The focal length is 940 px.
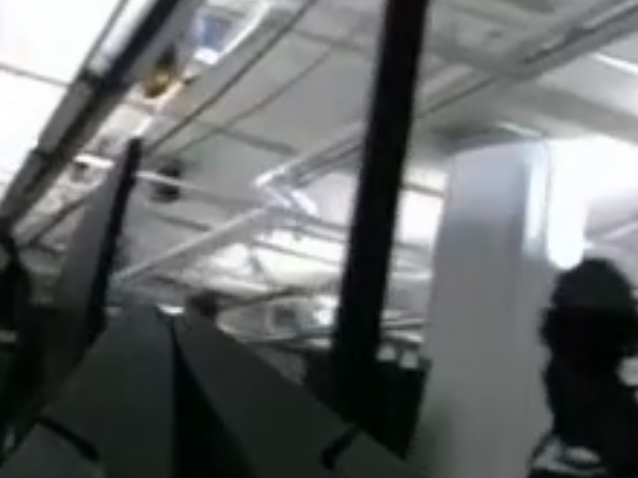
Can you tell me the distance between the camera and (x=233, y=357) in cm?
9.2

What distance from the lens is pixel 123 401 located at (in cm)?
7.9

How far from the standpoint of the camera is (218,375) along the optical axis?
0.088 m

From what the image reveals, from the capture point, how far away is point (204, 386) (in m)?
0.085

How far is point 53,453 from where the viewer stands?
69 millimetres

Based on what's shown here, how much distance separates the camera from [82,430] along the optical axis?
0.073m

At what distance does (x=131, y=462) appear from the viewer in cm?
6.9

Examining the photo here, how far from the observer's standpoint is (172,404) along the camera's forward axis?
0.267 ft
